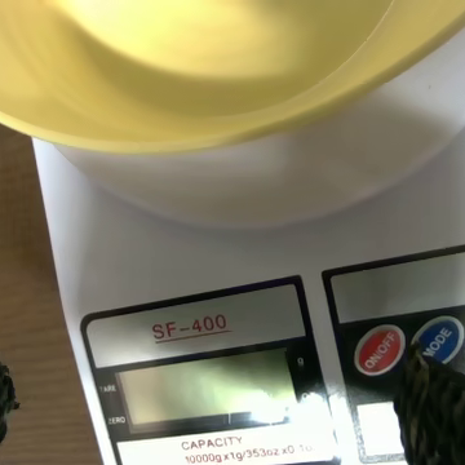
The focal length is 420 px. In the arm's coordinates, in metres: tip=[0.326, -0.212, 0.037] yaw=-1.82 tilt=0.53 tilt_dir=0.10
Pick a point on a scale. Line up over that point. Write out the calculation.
Scale: at (246, 327)
Going straight down, the gripper lands at: (218, 354)
Error right in the image ≈ 0.007 m
Error up in the image ≈ 0.008 m
Image right, in the arm's axes = (cos(yaw), sin(yaw)) = (cos(-1.82), sin(-1.82)) = (-0.247, -0.969)
Image up, in the arm's axes = (-sin(yaw), cos(yaw)) = (0.969, -0.247)
Move = error right × image right + error up × image up = 0.007 × (-0.247, -0.969) + 0.008 × (0.969, -0.247) = (0.006, -0.009) m
New position = tip + move = (0.326, -0.212) + (0.006, -0.009) = (0.332, -0.221) m
Distance to move = √(0.006² + (-0.009)²) = 0.011 m
Lined up before moving (within 0.02 m)? 0.011 < 0.02, so yes
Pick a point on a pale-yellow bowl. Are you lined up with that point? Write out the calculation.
Pale-yellow bowl: at (125, 76)
Going straight down, the gripper lands at: (218, 354)
Error right in the image ≈ -0.021 m
Error up in the image ≈ 0.074 m
Image right, in the arm's axes = (cos(yaw), sin(yaw)) = (cos(-1.82), sin(-1.82)) = (-0.247, -0.969)
Image up, in the arm's axes = (-sin(yaw), cos(yaw)) = (0.969, -0.247)
Move = error right × image right + error up × image up = -0.021 × (-0.247, -0.969) + 0.074 × (0.969, -0.247) = (0.077, 0.002) m
New position = tip + move = (0.326, -0.212) + (0.077, 0.002) = (0.403, -0.210) m
Distance to move = √(0.077² + 0.002²) = 0.077 m
Lined up (within 0.02 m)? 0.077 ≥ 0.02, so no
